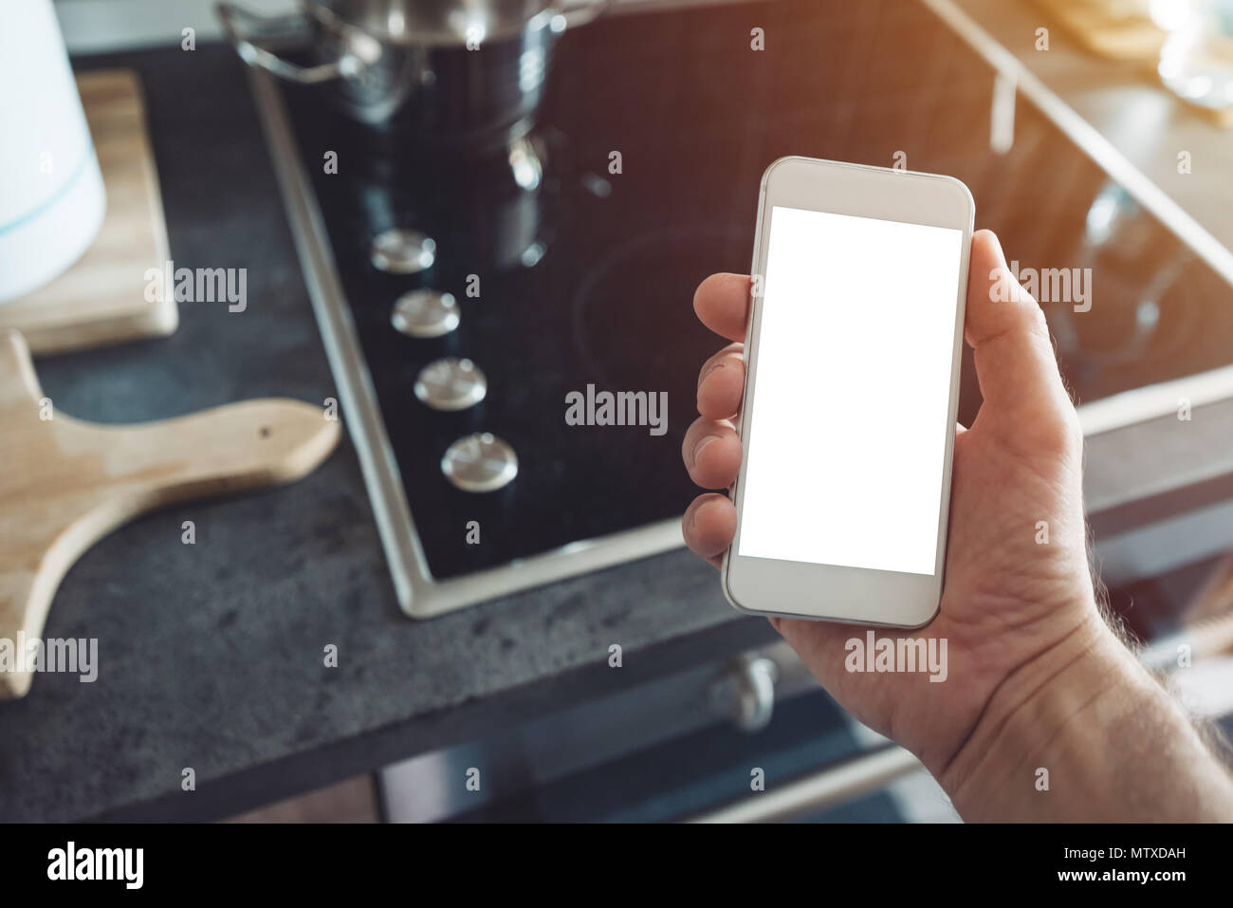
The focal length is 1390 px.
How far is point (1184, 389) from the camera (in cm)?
49.5
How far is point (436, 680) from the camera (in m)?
0.409
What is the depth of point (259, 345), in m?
0.488
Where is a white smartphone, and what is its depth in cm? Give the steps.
Pixel: (849, 394)
Opposite edges: (834, 620), (867, 168)
Size in the image = sqrt((867 - 834)^2 + (620 - 168)^2) = 453 px
Physical size: about 13.6 cm
Distance from the camera = focal length * physical size / size in the image = 1390 * 13.6 / 453 = 41.7 cm
